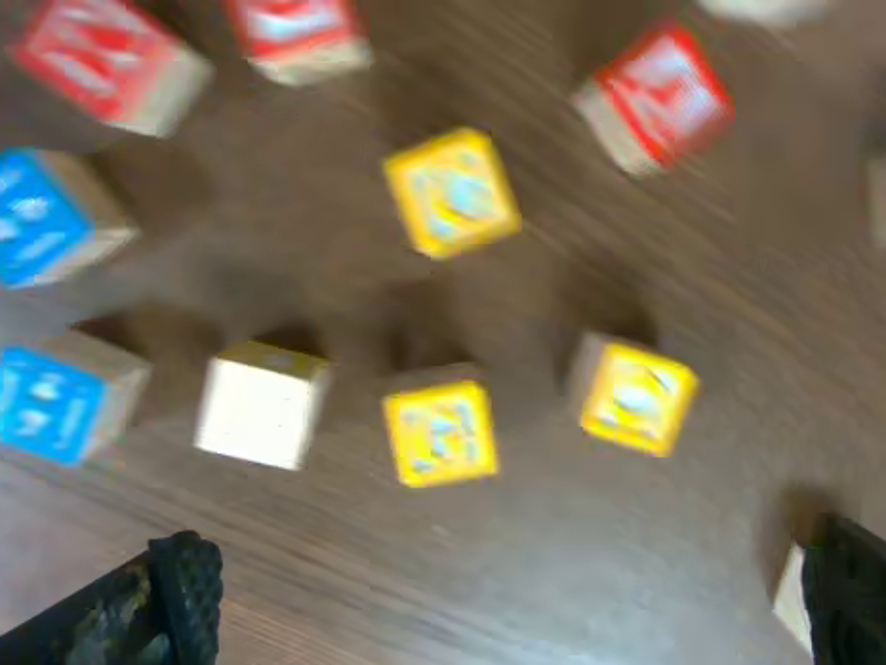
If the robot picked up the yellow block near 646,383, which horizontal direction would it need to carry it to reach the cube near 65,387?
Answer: left
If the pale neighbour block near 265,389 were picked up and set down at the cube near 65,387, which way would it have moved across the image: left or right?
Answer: left
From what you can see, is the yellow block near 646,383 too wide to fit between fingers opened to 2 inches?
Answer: no
